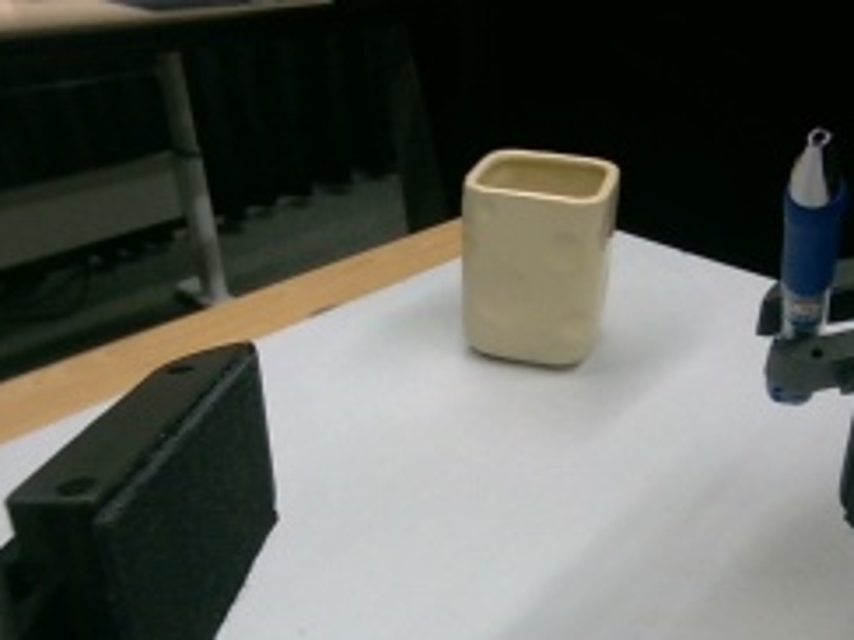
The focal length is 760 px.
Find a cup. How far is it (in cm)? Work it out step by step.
Pixel: (526, 326)
Edges: (520, 358), (546, 150)
Apparent span = √((546 − 520)² + (358 − 150)²) = 210 px
Real span ≈ 12.8 cm
Distance from the camera = focal length × real span / apparent span = 760 × 12.8 / 210 = 46.3 cm
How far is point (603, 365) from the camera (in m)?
0.468
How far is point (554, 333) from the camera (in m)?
0.443
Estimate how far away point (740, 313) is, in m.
0.532
